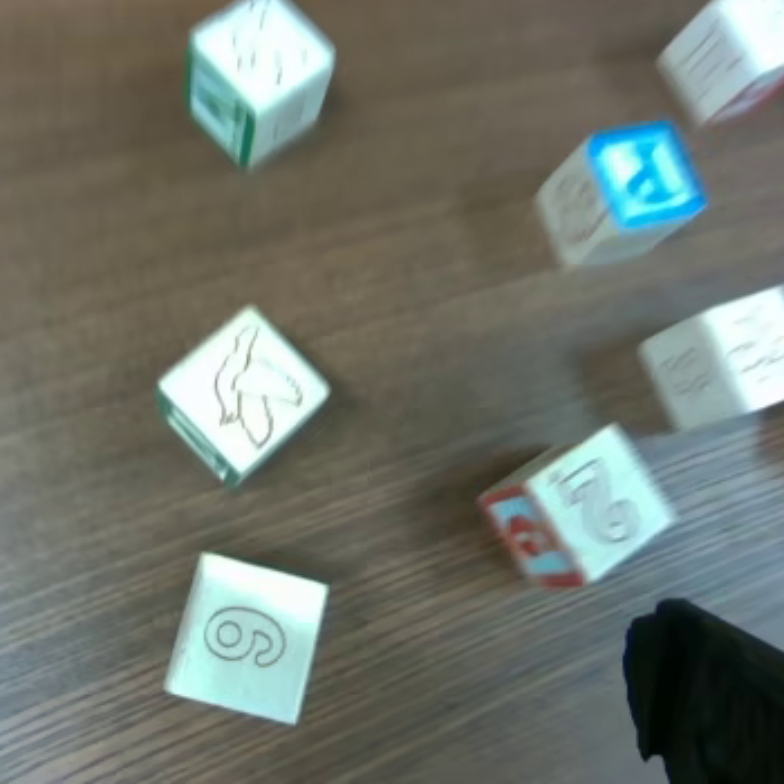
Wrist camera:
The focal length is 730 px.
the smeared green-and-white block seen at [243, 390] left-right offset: 0.5 in to the left
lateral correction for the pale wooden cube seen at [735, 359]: 4.7 in to the right
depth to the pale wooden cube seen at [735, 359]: 7.7 in
